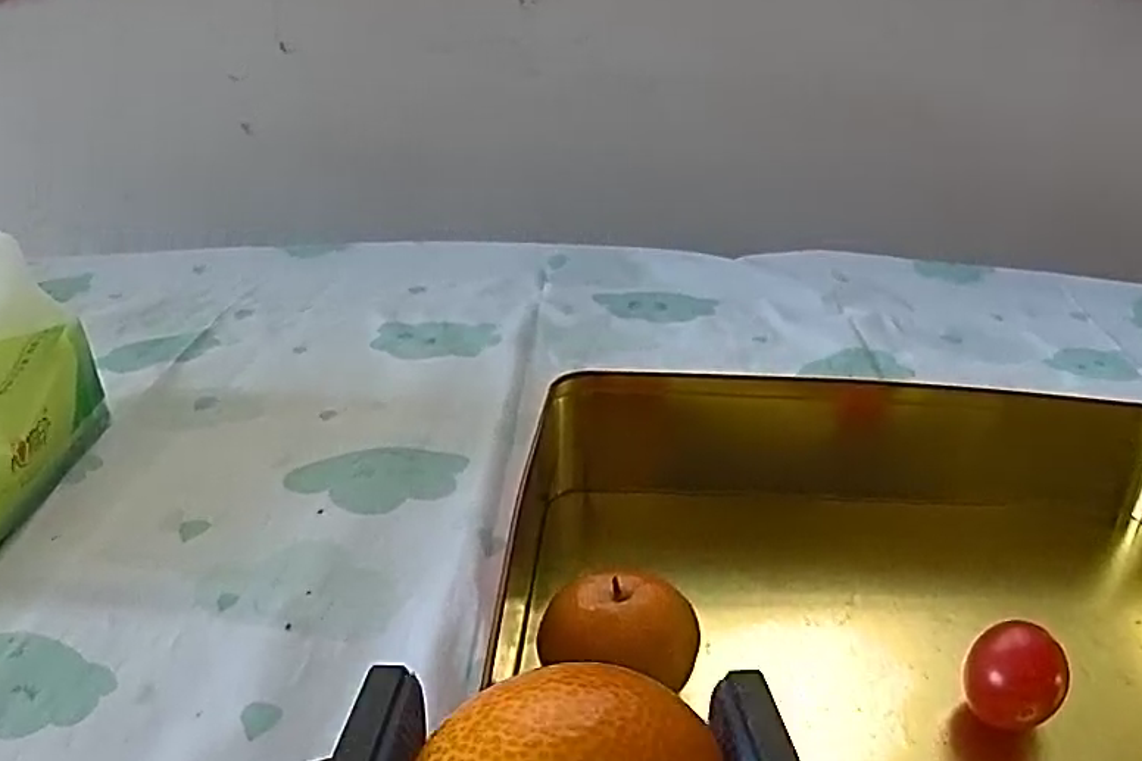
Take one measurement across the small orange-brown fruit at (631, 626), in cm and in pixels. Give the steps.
Actual size ≈ 4.1 cm
Edges: (545, 608), (699, 641)
Apparent size = √((699 − 545)² + (641 − 608)²) = 157 px
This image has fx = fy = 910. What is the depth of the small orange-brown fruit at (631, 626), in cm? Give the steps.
Depth = focal length × actual size ÷ apparent size = 910 × 4.1 ÷ 157 = 23.8 cm
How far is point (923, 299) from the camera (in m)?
0.495
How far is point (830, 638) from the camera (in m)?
0.262
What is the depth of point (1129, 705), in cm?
22.8
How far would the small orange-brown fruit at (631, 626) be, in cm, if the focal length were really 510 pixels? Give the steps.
Depth = focal length × actual size ÷ apparent size = 510 × 4.1 ÷ 157 = 13.3 cm
